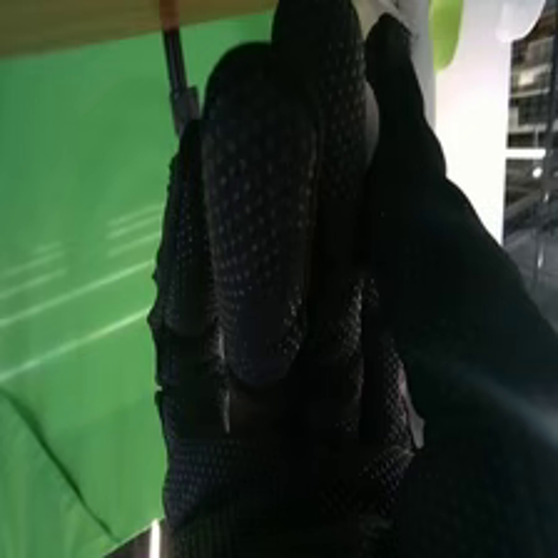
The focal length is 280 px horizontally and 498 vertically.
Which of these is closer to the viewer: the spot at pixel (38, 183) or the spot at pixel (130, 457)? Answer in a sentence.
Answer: It looks like the spot at pixel (38, 183) is nearer.
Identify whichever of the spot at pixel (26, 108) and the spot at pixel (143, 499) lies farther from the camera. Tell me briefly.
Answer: The spot at pixel (143, 499), I'd say.
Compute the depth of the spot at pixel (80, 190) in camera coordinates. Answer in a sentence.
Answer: I'd estimate 104.1cm.
